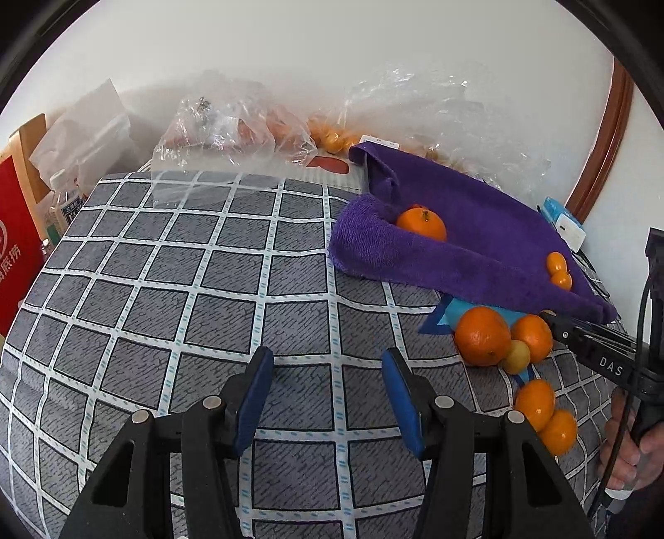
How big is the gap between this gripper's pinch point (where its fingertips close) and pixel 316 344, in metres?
0.008

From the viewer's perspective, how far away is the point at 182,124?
205 mm

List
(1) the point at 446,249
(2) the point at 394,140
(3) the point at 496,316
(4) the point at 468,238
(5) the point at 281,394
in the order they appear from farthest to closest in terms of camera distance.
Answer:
(2) the point at 394,140, (4) the point at 468,238, (1) the point at 446,249, (3) the point at 496,316, (5) the point at 281,394

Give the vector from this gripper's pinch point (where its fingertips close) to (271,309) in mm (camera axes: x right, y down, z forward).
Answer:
(-32, -23, 12)

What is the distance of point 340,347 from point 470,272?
11.1 centimetres

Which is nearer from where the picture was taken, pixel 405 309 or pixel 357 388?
pixel 357 388

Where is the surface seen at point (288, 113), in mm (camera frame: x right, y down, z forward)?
(-50, -223, 268)

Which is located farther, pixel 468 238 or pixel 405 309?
pixel 468 238

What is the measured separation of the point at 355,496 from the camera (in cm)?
8.3

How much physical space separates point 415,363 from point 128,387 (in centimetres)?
15.7

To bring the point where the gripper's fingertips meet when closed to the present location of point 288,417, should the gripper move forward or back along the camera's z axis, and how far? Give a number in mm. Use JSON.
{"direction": "back", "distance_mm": 25}

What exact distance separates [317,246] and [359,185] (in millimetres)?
142

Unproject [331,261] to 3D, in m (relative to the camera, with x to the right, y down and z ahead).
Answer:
(0.003, -0.017, 0.170)

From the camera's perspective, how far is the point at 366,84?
0.298m

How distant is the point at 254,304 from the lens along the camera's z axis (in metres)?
0.143

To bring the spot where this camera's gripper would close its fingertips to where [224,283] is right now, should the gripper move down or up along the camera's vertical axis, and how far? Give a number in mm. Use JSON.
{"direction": "up", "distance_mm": 37}

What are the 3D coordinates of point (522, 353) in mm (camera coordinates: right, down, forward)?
(133, 45, 133)

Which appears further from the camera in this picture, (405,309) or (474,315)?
(405,309)

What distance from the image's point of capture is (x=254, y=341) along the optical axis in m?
0.128

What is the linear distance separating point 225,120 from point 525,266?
15.31 inches

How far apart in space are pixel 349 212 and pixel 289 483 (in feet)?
0.521

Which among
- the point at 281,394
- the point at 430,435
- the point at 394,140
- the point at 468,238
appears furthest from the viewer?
the point at 394,140

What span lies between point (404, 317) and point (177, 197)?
0.681 ft

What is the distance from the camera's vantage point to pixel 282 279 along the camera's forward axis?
0.158 meters

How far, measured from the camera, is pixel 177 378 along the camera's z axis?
10.4 centimetres

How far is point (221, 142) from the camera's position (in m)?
0.225

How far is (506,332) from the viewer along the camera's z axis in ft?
0.432
